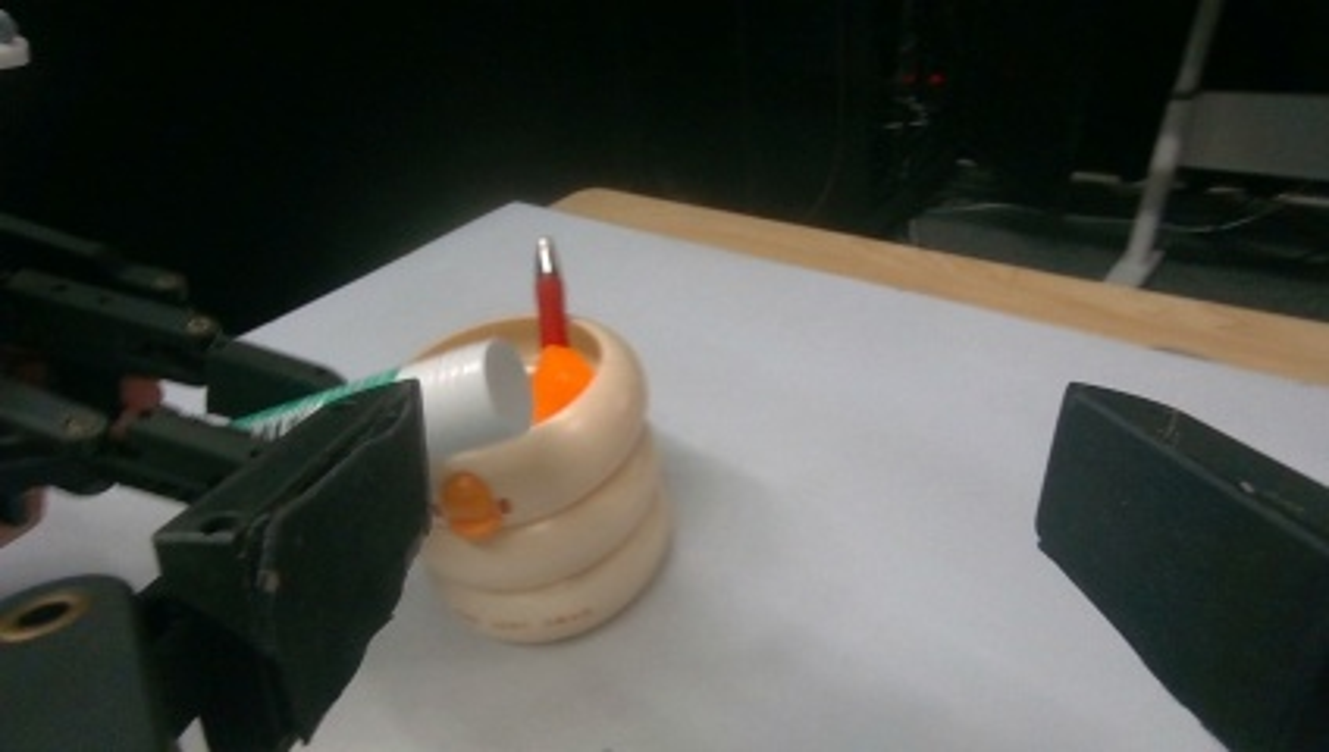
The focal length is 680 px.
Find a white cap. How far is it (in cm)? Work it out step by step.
Location: (471, 380)
Opposite edges: (455, 352), (487, 444)
Span in pixels = sqrt((487 - 455)^2 + (444 - 352)^2) = 97 px
Actual span: about 2.4 cm
Depth = focal length * actual span / span in pixels = 680 * 2.4 / 97 = 16.8 cm
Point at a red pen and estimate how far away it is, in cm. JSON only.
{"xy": [546, 258], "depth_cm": 26.2}
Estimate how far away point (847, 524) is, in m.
0.292
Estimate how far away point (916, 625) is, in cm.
24.9
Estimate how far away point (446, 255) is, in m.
0.590
